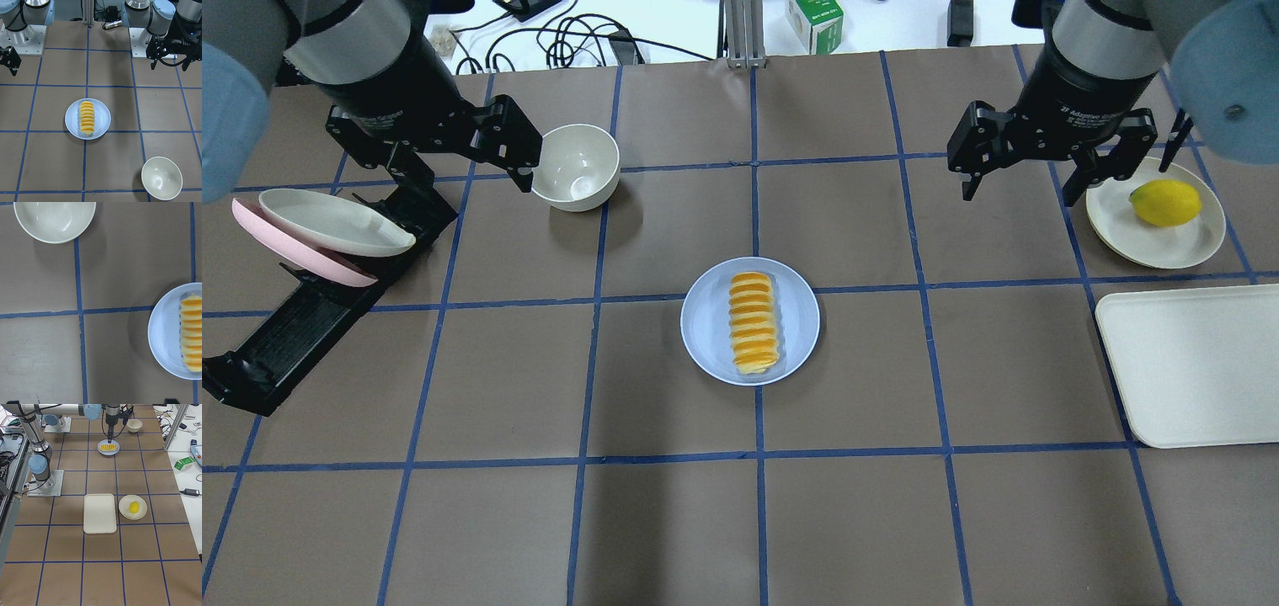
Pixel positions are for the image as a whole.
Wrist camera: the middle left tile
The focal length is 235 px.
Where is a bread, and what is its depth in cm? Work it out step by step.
Pixel: (197, 333)
Endpoints: (198, 295), (198, 371)
Span in pixels = 371 - 295 = 76 px
True span ≈ 15.3 cm
Distance = focal length × true span / span in pixels = 235 × 15.3 / 76 = 47.3 cm
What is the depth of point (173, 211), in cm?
49.1
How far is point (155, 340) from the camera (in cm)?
50.3
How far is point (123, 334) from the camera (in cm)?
51.0
